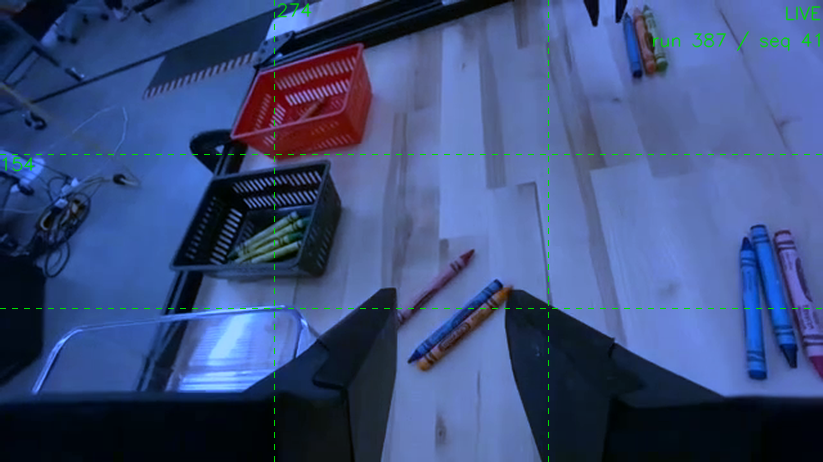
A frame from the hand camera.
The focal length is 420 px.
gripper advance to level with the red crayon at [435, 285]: 8 inches
